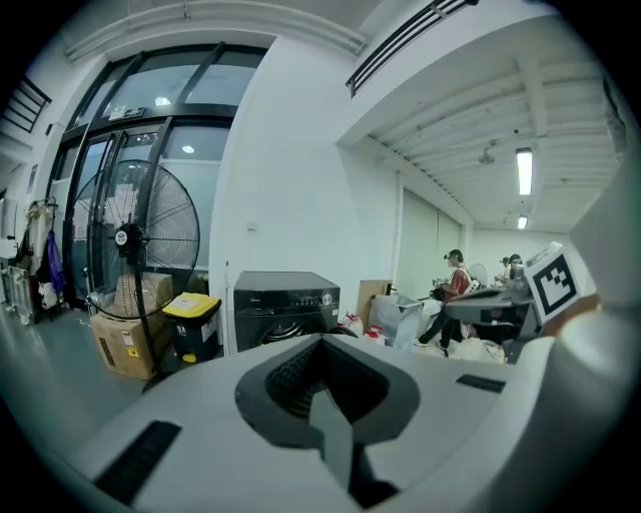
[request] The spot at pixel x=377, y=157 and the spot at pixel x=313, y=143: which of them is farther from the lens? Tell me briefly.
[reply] I think the spot at pixel x=377, y=157.
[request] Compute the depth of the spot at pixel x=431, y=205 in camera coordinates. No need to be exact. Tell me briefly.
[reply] The depth is 2.9 m.
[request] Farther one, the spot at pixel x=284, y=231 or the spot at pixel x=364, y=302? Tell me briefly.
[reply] The spot at pixel x=364, y=302, it's more distant.
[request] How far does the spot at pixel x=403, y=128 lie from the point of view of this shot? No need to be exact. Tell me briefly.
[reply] About 1.4 m from the camera.
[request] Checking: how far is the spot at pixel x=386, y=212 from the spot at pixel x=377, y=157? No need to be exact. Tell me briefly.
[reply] It comes to 0.8 m.
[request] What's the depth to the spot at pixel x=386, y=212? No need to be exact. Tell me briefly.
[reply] Maybe 2.0 m.
